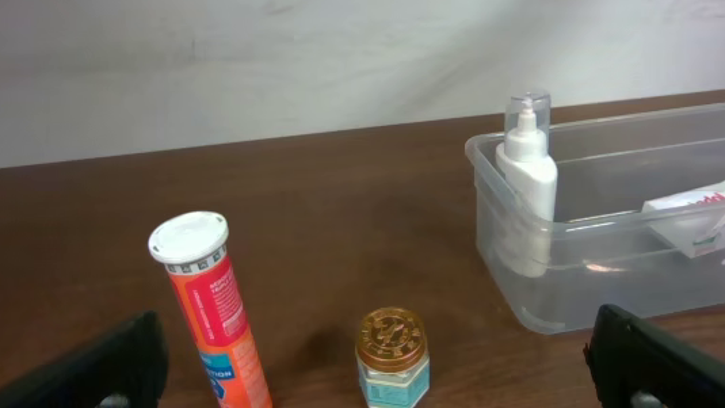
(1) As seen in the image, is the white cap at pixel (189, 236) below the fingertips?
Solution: No.
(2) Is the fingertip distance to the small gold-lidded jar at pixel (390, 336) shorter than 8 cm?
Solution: No
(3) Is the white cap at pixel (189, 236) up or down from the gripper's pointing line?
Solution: The gripper should go down.
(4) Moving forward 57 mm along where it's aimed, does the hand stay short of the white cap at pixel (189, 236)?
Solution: Yes
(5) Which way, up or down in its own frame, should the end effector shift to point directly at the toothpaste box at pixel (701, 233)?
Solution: Shift down.
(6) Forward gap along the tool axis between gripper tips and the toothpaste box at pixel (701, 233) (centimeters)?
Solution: Still 14.6 cm.
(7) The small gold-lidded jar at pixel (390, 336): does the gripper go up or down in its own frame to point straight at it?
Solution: It's down in the gripper's frame.
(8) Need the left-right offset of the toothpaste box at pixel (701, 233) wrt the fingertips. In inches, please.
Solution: 7.4 in right or so.
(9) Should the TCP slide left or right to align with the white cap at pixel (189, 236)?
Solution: My answer: left.
